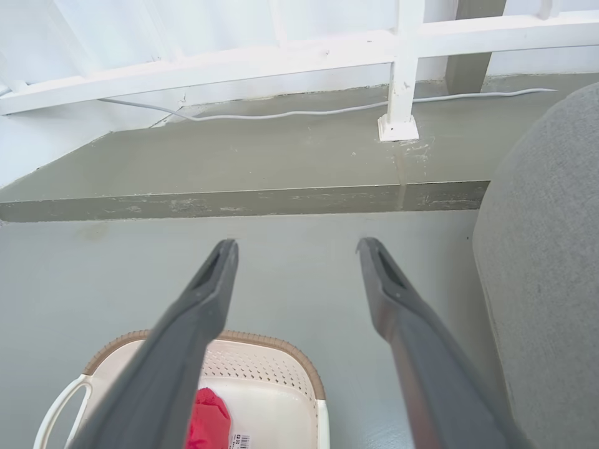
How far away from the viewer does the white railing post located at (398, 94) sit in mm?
545 mm
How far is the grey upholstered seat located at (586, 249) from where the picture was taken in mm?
208 mm
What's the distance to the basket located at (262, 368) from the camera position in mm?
356 mm
